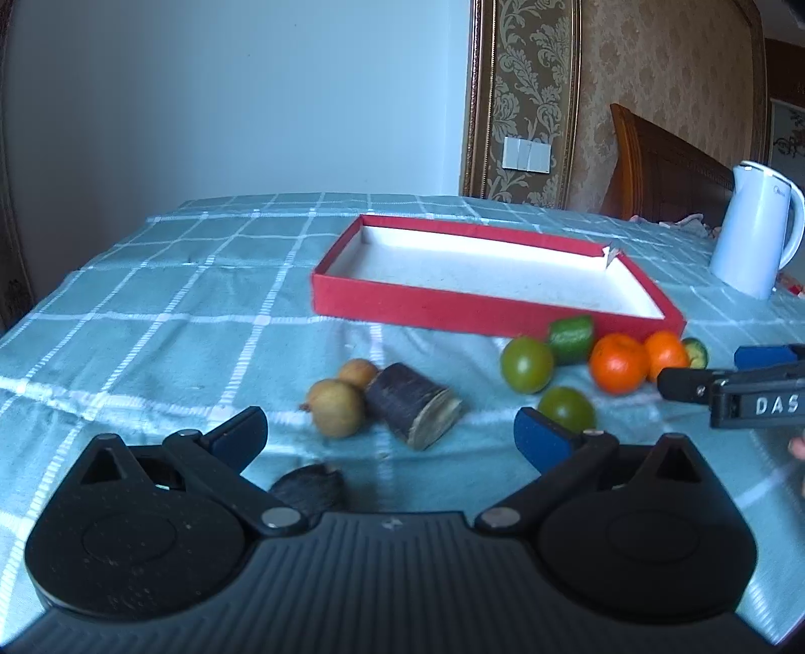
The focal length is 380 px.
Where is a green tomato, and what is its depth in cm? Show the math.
Position in the image: (527, 359)
Edges: (517, 392), (535, 339)
Size in the image = √((535 - 517)² + (392 - 339)²) = 56 px
True size ≈ 3.2 cm
Depth = focal length · true size / size in the image = 380 · 3.2 / 56 = 21.7 cm
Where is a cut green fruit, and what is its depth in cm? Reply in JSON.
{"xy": [571, 341], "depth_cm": 22.3}
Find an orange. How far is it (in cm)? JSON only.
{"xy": [619, 359], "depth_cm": 20.2}
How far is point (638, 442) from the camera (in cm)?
17.3
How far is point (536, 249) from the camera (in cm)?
40.7
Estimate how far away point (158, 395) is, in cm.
18.7
